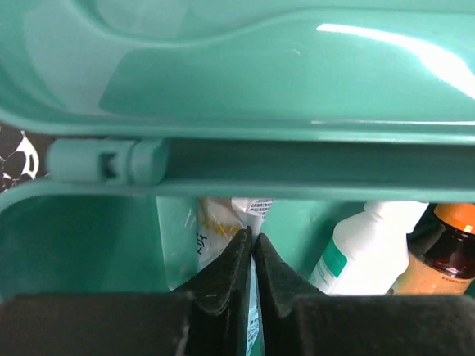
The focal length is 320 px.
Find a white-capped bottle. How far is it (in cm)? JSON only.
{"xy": [364, 257], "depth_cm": 17.8}
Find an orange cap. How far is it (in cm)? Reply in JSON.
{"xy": [472, 218], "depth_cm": 17.7}
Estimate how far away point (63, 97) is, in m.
0.069
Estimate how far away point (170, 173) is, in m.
0.070
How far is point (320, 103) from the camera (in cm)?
7.1
